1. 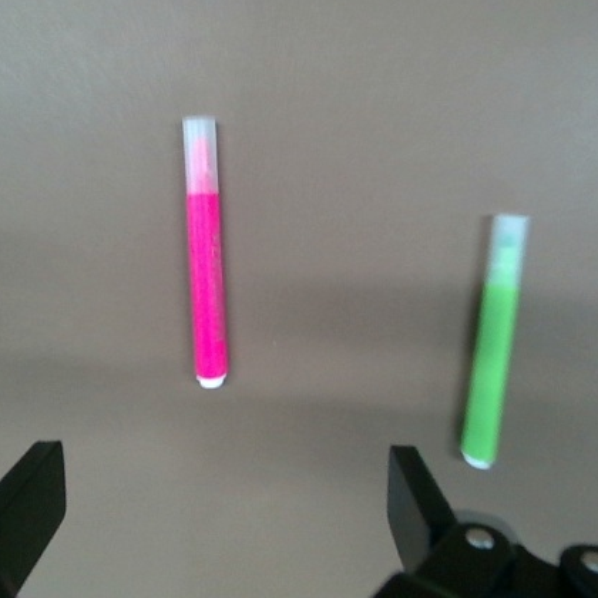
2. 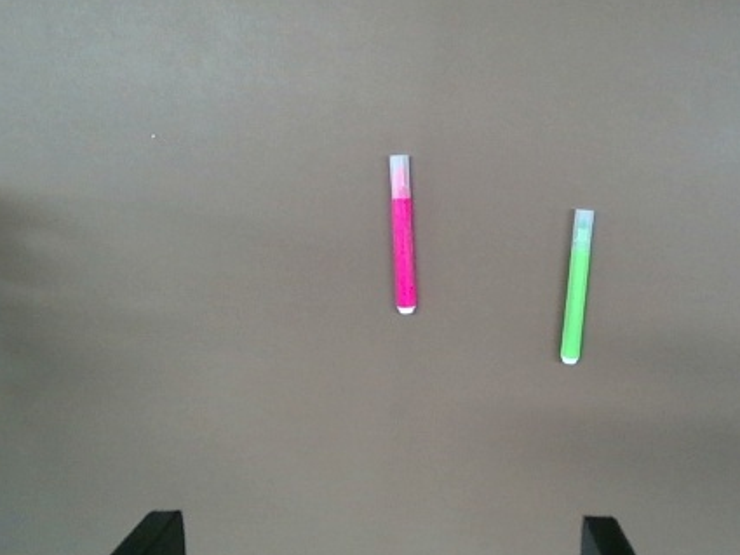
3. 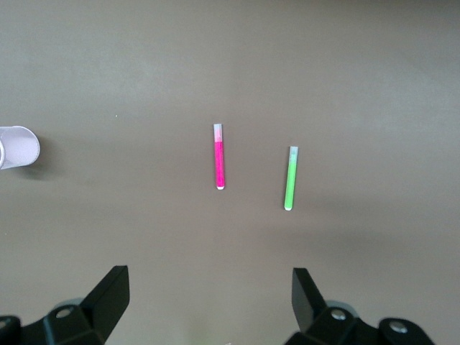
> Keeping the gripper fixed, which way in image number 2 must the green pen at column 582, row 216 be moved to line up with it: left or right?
left
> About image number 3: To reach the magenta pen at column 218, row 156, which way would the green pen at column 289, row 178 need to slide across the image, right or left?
left
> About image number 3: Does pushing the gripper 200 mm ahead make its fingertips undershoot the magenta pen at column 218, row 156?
yes
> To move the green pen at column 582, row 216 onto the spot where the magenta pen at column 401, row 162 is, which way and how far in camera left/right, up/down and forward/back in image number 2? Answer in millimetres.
149 mm to the left, then 43 mm up, then 8 mm back
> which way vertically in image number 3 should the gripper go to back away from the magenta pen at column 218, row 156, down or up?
down
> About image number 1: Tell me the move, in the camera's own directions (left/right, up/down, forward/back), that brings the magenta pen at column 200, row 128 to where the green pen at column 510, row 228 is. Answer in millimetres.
151 mm to the right, then 46 mm down, then 11 mm forward
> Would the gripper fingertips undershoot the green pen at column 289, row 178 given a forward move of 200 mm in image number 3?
yes
